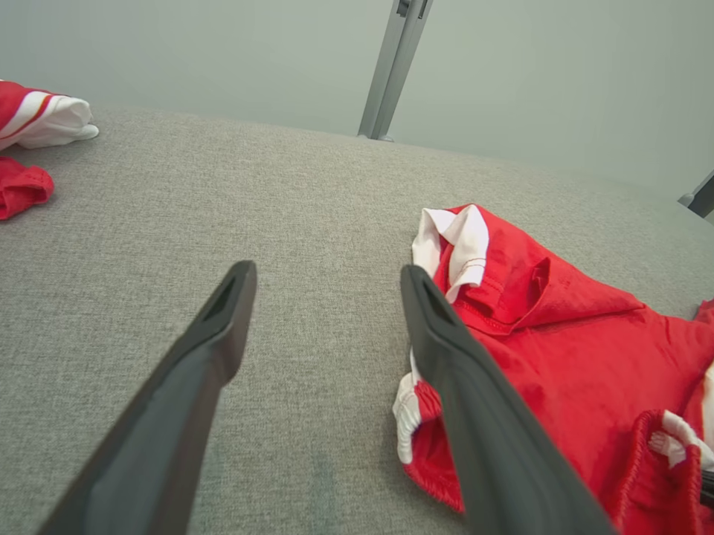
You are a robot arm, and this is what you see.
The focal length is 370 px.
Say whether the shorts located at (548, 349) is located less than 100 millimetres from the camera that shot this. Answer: No
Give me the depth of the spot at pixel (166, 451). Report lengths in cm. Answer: 5.6 centimetres
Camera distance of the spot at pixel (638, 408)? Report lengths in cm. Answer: 22.5 centimetres
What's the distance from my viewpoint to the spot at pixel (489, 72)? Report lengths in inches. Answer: 28.5 inches
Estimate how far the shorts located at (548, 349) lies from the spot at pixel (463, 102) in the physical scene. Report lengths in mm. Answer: 660 millimetres
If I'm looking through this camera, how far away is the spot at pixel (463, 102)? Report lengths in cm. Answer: 75.6 centimetres
